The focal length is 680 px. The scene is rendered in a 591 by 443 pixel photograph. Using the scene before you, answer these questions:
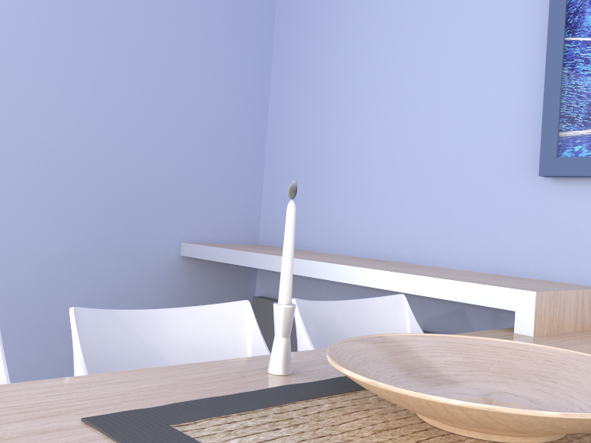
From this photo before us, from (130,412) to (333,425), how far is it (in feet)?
0.90

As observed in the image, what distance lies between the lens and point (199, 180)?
10.7 ft

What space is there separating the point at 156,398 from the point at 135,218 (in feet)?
6.92

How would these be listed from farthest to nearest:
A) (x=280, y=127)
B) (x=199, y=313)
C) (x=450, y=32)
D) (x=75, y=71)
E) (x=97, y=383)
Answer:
(x=280, y=127), (x=75, y=71), (x=450, y=32), (x=199, y=313), (x=97, y=383)

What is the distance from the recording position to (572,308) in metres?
1.96

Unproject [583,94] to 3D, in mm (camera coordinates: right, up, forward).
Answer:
(932, 413, 2145)

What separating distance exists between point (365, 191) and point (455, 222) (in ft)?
1.65

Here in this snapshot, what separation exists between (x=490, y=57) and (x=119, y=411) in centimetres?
203

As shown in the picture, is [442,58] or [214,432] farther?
[442,58]

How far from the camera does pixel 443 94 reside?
2653mm

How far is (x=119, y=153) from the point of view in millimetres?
2974

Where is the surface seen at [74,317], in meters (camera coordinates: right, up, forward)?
(-0.43, -0.19, 1.33)

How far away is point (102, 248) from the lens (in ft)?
9.67

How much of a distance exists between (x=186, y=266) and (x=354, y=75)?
119 centimetres

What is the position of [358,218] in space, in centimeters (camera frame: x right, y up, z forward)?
(28, 2, 298)

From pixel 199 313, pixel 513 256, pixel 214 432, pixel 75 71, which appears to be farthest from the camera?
pixel 75 71

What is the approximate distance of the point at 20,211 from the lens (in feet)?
8.90

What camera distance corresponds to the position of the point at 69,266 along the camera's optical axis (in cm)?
286

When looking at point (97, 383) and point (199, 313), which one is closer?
point (97, 383)

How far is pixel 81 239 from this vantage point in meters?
2.89

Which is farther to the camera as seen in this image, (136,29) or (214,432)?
(136,29)

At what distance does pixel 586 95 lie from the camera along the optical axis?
2.14 meters

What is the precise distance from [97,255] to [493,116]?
1.73m
